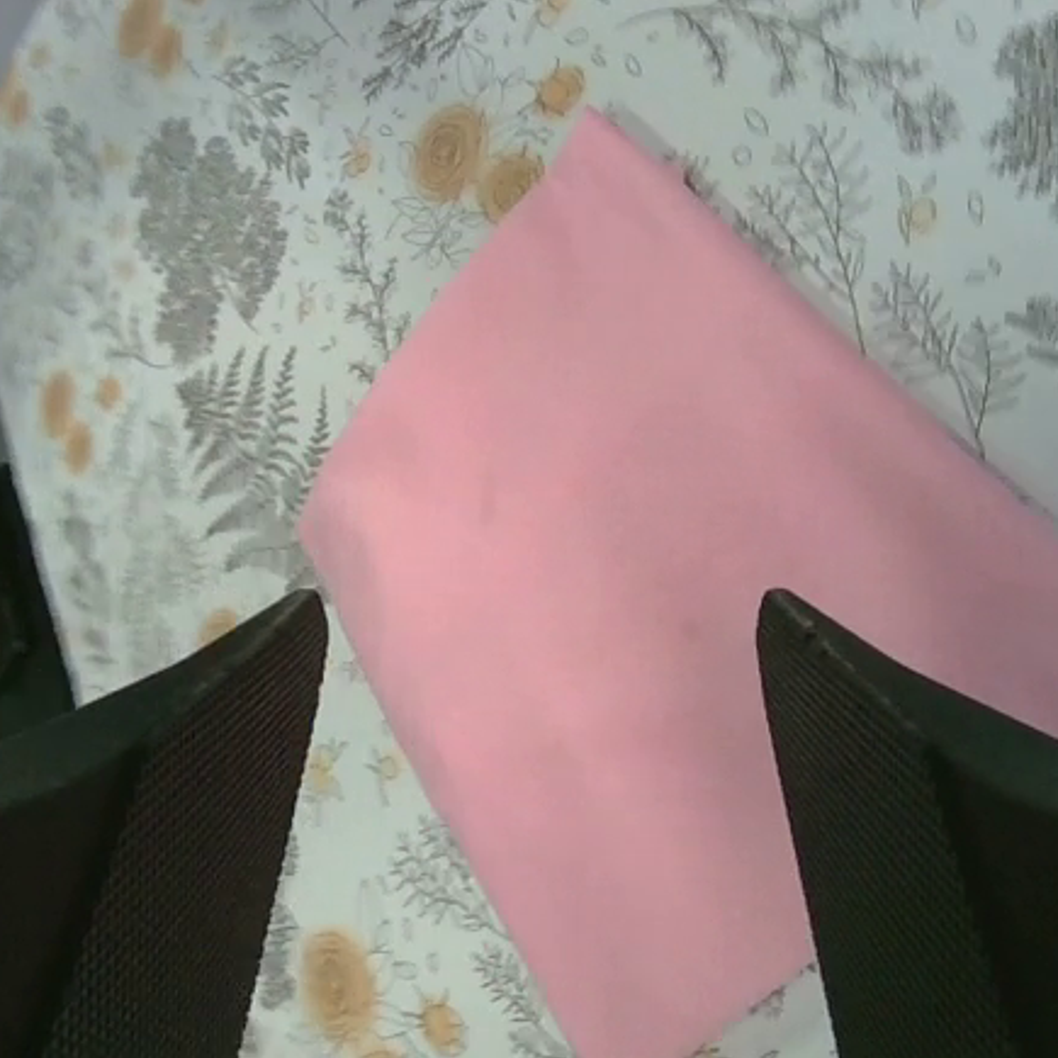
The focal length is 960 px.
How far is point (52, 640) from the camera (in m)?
0.52
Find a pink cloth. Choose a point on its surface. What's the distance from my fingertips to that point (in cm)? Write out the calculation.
Where the fingertips would meet: pixel (539, 610), depth ≈ 14.9 cm
Pink cloth: pixel (621, 439), depth ≈ 30.1 cm
Forward = object depth - fingertip depth = 30.1 - 14.9 = 15.2 cm
Right of the fingertips ≈ 2.4 cm
Down from the fingertips ≈ -3.4 cm
Total distance = sqrt(forward^2 + right^2 + down^2) = sqrt(15.2^2 + 2.4^2 + (-3.4)^2) = 15.8 cm
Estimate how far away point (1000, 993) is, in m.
0.07
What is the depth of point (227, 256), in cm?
45.8
